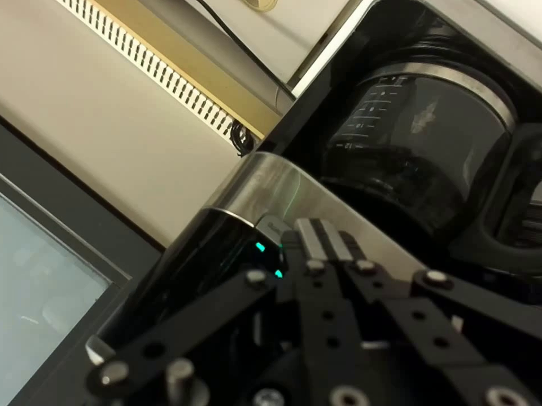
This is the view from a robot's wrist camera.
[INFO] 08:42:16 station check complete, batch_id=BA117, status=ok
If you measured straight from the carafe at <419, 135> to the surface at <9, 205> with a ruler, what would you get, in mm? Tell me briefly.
About 533 millimeters.
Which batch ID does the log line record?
The log line records batch ID BA117.
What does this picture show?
A robot gripper reaches toward the front of a black and silver coffee maker that holds a glass carafe.
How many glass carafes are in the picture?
one
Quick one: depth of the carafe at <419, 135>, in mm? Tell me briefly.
294 millimeters or so.
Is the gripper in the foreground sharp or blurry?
slightly blurry
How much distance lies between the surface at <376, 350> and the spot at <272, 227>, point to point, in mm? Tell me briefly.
112 millimeters
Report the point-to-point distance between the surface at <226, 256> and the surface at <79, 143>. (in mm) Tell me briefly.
They're about 468 millimeters apart.
